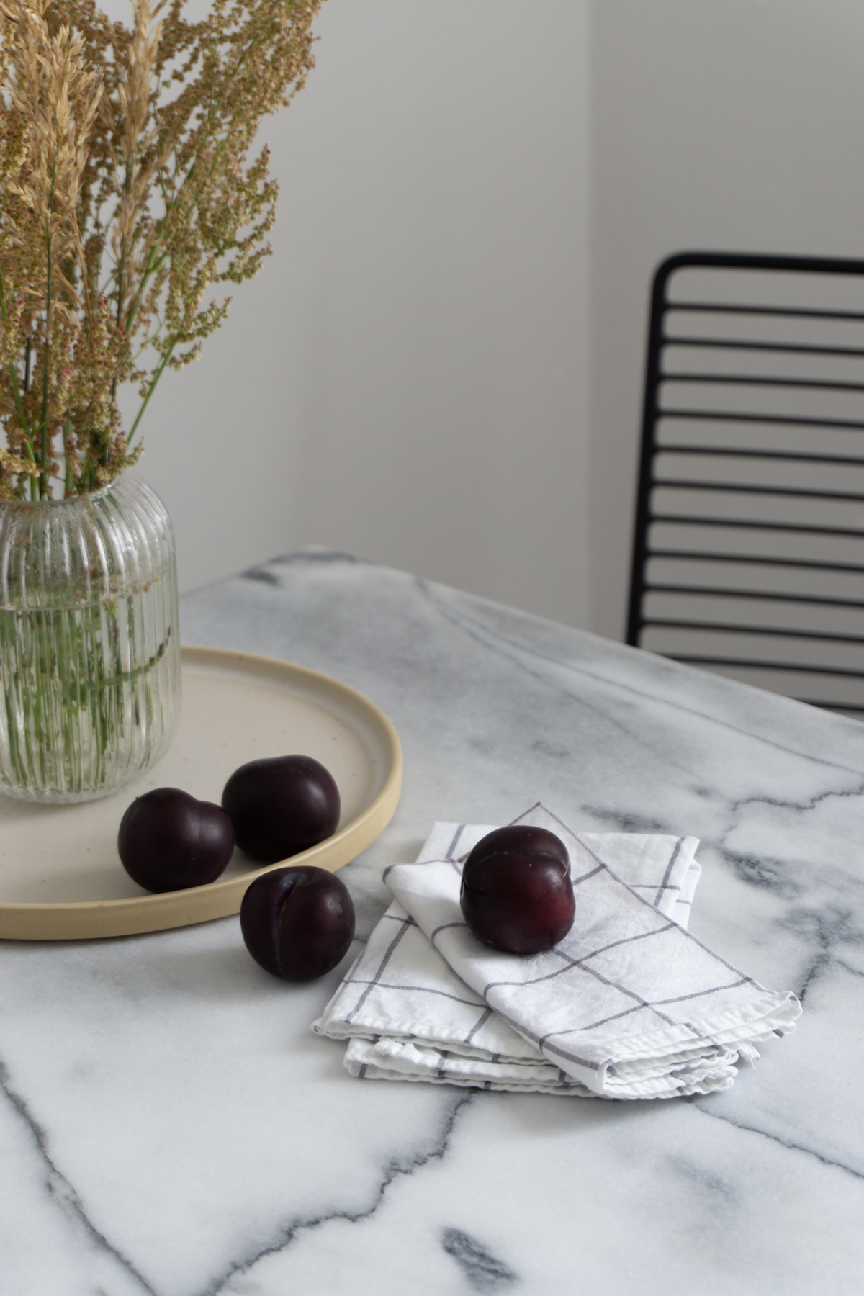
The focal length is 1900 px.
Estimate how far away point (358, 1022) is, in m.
0.806
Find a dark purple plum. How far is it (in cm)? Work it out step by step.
Location: (518, 889)
Opposite edges: (513, 824), (522, 952)
Size in pixels = √((522 − 513)² + (952 − 824)²) = 128 px
Actual size ≈ 5.7 cm
Distance from the camera = focal length × actual size / size in pixels = 1900 × 5.7 / 128 = 84.6 cm
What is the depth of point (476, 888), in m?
0.844
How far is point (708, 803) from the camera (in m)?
1.012
